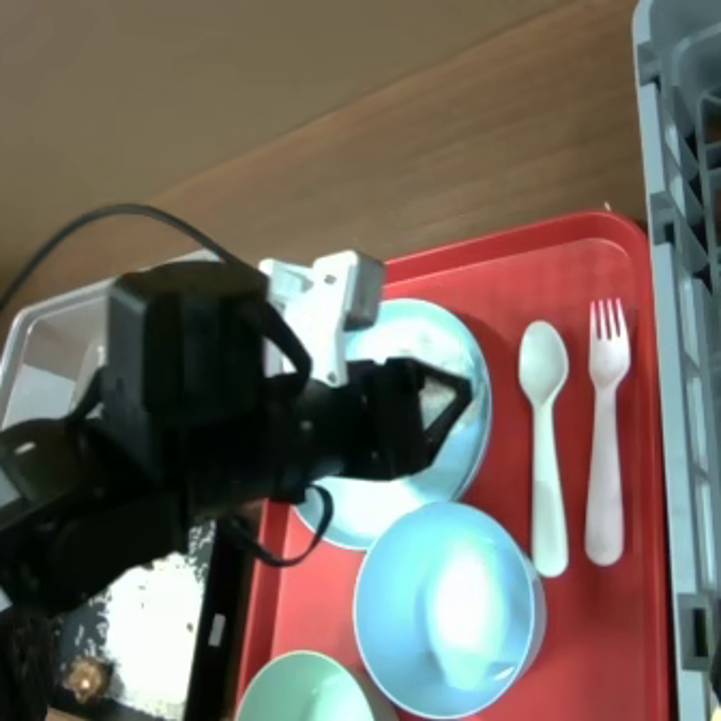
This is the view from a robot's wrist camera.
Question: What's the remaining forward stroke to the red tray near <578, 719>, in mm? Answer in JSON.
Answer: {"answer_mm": 196}

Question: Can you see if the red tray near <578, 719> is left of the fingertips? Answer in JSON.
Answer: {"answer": false}

